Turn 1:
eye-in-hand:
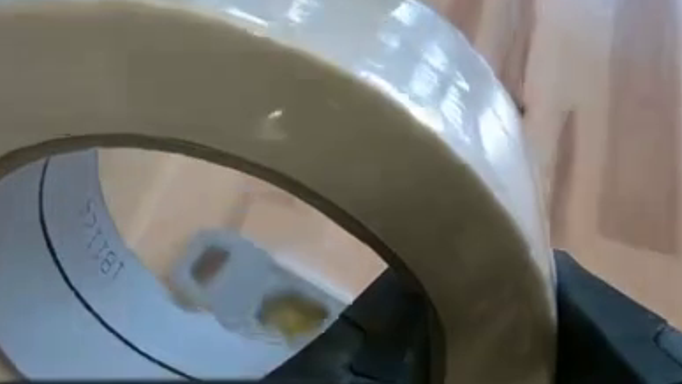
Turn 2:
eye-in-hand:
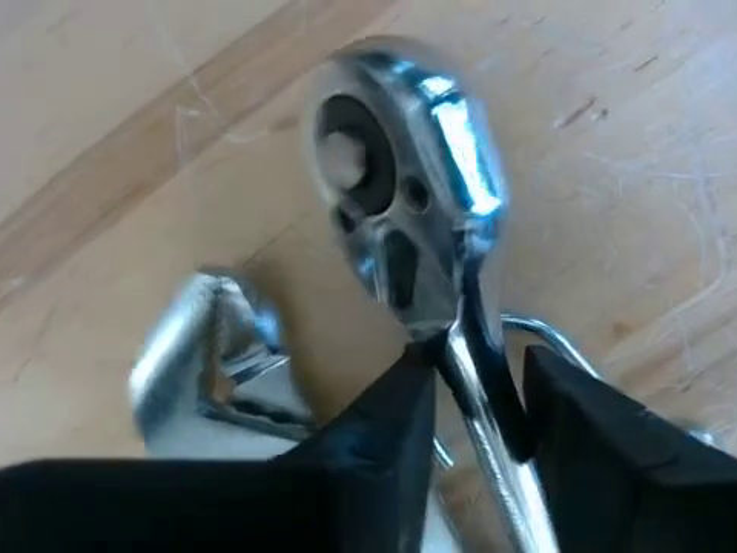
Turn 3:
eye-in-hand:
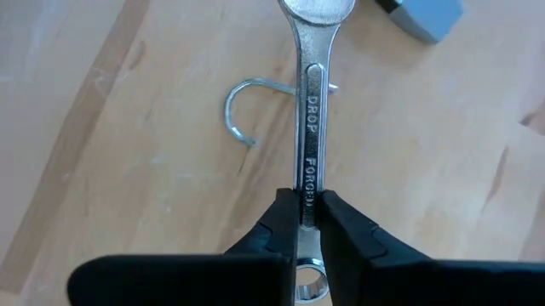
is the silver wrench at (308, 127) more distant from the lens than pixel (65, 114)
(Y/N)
N
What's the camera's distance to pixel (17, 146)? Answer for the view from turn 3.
0.150 meters
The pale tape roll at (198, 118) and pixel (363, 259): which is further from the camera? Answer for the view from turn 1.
pixel (363, 259)
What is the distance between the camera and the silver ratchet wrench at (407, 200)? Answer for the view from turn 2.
0.091 meters
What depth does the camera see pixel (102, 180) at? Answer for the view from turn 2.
0.116 meters
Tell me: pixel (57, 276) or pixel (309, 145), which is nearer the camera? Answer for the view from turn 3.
pixel (309, 145)
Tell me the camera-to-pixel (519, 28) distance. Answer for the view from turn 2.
0.100 meters
